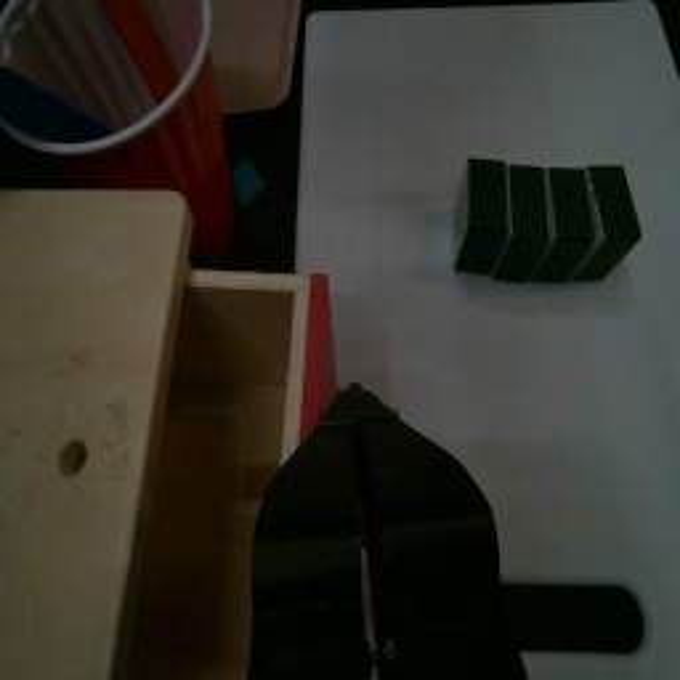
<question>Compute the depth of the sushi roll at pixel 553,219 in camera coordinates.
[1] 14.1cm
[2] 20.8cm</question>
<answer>[2]</answer>
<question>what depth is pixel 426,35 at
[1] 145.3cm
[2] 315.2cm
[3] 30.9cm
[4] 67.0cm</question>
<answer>[3]</answer>
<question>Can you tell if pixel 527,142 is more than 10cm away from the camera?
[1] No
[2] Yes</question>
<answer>[2]</answer>
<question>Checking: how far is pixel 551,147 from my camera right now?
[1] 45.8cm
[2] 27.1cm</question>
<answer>[2]</answer>
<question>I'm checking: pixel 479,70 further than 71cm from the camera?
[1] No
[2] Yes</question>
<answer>[1]</answer>
